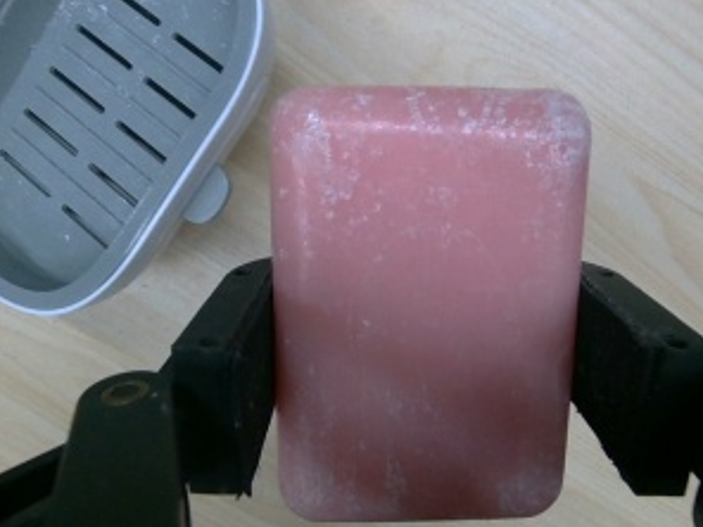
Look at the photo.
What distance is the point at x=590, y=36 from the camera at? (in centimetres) 19.3 cm
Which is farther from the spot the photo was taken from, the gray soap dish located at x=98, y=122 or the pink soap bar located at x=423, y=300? the gray soap dish
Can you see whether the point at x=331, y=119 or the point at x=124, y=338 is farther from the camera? the point at x=124, y=338
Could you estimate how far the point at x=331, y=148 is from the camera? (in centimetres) 7.6 cm
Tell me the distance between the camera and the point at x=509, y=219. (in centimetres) 7.8 cm
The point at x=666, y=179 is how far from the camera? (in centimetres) 20.2 cm
